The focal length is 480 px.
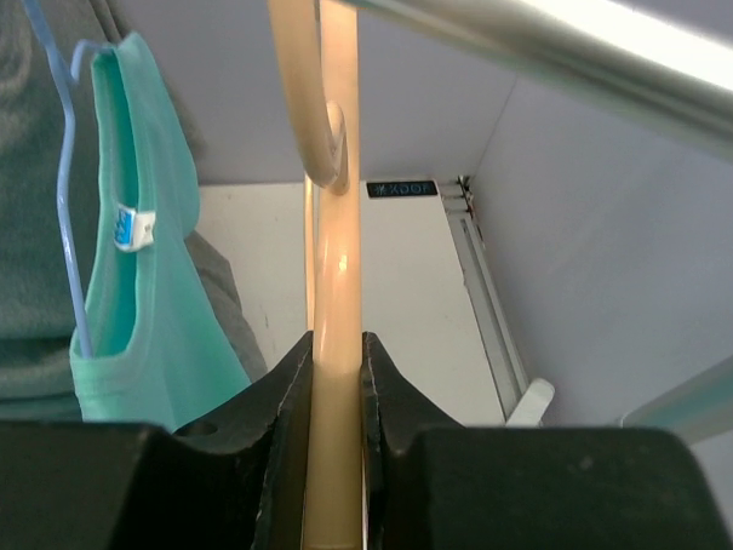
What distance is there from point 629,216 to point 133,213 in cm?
43.1

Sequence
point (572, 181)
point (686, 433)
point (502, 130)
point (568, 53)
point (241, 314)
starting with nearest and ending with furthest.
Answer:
1. point (568, 53)
2. point (686, 433)
3. point (572, 181)
4. point (241, 314)
5. point (502, 130)

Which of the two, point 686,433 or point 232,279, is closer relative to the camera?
point 686,433

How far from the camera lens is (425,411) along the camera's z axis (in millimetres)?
86

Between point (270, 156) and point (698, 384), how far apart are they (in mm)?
621

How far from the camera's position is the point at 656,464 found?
3.3 centimetres

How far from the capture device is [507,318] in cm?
69.0

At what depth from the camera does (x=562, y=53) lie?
103mm

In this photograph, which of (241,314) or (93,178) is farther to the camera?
(241,314)

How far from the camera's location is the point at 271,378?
0.333ft

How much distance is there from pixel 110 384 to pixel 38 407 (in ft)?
0.553

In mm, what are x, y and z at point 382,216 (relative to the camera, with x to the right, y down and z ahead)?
(24, -89, 723)

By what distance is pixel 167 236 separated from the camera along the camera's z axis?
30.1 centimetres

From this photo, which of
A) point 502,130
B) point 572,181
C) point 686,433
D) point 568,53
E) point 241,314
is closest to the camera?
point 568,53

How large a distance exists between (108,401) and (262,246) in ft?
1.599

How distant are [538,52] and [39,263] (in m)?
0.342

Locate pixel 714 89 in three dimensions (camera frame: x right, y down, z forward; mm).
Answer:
(69, -37, 95)

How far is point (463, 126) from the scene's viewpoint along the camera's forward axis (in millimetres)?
705

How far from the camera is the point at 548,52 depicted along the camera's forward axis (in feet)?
0.341

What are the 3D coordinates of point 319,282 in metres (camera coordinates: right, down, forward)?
(-0.012, 0.002, 0.121)

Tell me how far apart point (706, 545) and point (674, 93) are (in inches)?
3.84

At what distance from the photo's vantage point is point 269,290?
631 millimetres

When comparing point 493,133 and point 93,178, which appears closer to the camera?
point 93,178
